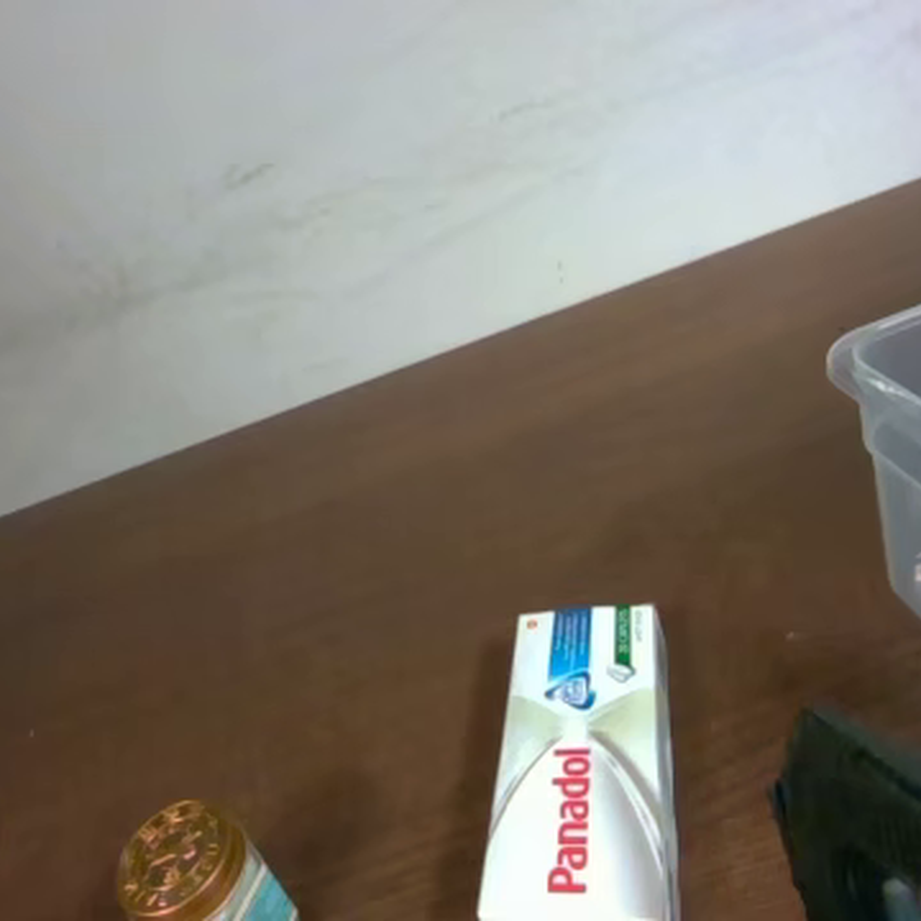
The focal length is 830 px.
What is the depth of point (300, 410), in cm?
62.7
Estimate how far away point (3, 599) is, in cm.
53.4
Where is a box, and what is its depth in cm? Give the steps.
Location: (579, 842)
Opposite edges: (500, 762), (669, 762)
Apparent size = 669 − 500 = 169 px
Actual size ≈ 5.1 cm
Distance from the camera = focal length × actual size / apparent size = 830 × 5.1 / 169 = 25.0 cm
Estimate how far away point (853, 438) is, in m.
0.382
